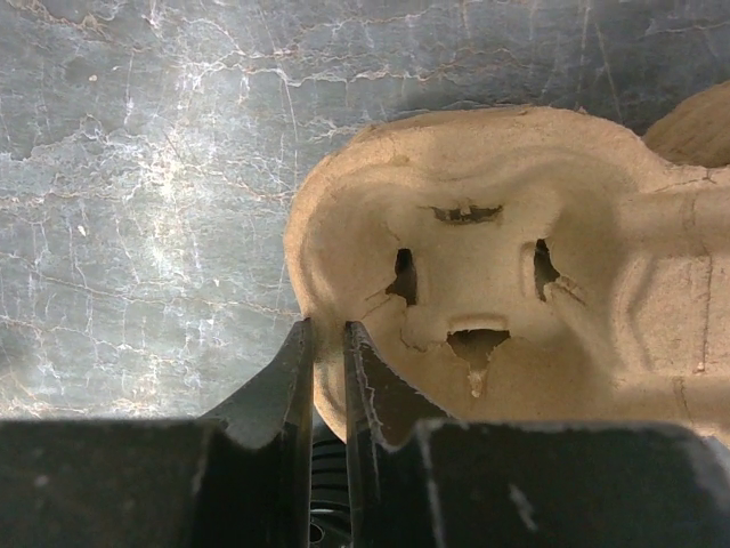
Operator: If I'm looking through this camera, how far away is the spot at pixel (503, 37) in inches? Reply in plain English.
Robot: 8.1 in, roughly.
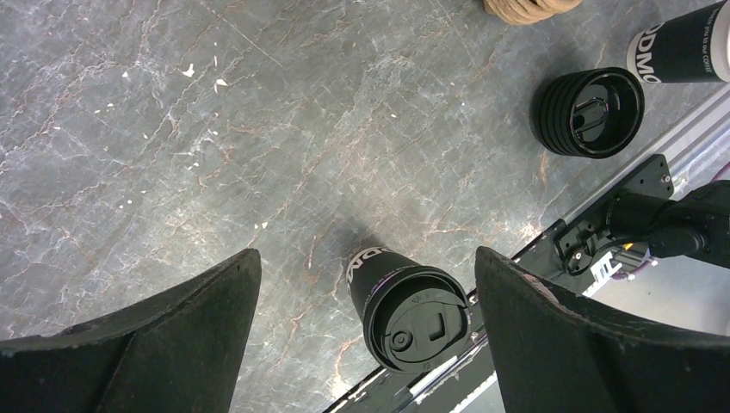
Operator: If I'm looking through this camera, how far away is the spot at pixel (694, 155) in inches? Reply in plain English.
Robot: 20.6 in, roughly.
